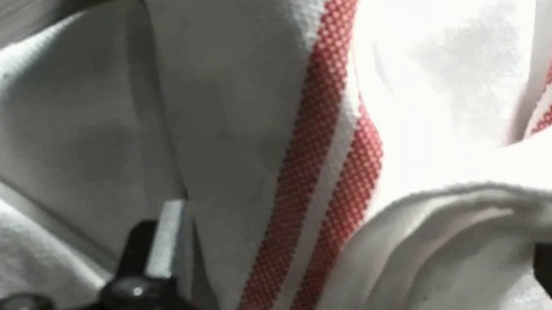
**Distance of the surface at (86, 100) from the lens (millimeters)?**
193mm

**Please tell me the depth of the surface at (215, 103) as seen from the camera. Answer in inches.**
6.8in

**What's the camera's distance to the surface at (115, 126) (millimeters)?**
193mm

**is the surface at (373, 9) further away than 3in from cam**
yes

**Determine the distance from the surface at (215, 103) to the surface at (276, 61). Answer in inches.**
1.0in

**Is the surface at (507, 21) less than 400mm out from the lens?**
yes

